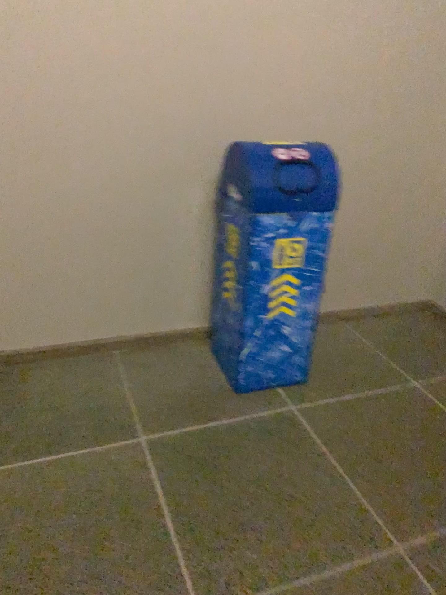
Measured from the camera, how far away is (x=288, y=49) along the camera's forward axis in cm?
222

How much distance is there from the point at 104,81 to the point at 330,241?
1448 mm

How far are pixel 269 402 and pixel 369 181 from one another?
1.33m

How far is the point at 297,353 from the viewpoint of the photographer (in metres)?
2.31

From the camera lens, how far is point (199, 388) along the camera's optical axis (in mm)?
2279

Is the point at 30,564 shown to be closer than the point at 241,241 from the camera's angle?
Yes

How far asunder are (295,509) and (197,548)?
0.37 meters

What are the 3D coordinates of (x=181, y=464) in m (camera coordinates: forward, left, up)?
(1.85, 0.15, -0.65)

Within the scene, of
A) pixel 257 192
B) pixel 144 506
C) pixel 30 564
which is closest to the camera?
pixel 30 564

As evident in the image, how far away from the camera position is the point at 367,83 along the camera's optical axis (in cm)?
244

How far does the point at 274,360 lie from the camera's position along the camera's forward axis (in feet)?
7.45

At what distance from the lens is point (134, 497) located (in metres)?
1.70

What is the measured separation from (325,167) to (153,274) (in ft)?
3.24

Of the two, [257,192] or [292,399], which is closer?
[257,192]

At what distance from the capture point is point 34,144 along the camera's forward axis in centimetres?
202

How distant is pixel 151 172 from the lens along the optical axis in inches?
88.3

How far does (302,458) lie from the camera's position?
192 cm

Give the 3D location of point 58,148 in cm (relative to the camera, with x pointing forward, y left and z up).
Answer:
(206, 68, 59)

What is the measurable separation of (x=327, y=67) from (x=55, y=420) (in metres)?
1.99

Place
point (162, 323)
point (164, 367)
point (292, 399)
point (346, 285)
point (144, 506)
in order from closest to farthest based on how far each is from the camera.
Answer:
point (144, 506) → point (292, 399) → point (164, 367) → point (162, 323) → point (346, 285)

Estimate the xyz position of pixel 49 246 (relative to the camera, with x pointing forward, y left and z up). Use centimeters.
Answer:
(222, 78, 20)

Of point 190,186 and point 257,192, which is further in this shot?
point 190,186

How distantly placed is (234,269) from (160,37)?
0.99 metres
